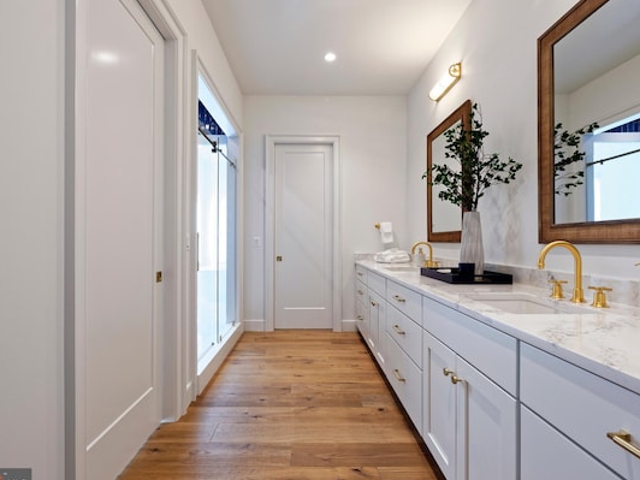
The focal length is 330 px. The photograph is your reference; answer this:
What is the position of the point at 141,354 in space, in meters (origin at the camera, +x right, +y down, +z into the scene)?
(-0.84, 0.54, 1.62)

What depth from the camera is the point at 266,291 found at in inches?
145

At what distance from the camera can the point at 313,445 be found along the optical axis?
1.62 meters

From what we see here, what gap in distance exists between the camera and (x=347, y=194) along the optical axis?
3.69 meters

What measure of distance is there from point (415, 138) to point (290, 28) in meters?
1.60

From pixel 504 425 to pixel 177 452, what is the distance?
57.2 inches

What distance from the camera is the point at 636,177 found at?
104cm

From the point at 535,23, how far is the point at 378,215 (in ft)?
7.56

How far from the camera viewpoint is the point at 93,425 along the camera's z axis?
1.27 metres

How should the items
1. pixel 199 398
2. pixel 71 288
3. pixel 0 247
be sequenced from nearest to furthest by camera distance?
pixel 0 247
pixel 71 288
pixel 199 398

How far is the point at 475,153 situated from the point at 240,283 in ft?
8.45

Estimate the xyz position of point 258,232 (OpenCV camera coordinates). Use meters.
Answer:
(-0.67, -0.08, 3.70)

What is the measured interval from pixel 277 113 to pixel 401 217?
178 cm

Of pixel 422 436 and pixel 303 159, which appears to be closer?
pixel 422 436

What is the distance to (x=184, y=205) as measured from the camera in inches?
74.3

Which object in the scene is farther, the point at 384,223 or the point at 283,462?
the point at 384,223

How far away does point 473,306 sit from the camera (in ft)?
3.49

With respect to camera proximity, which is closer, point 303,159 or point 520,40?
point 520,40

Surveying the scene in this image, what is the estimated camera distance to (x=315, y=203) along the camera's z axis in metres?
3.76

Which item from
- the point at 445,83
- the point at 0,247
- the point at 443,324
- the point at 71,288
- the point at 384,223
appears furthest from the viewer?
the point at 384,223

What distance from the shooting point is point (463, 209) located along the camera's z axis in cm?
218

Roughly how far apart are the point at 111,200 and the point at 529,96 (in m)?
1.97

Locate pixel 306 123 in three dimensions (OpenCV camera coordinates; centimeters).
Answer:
(-14, -129, 369)
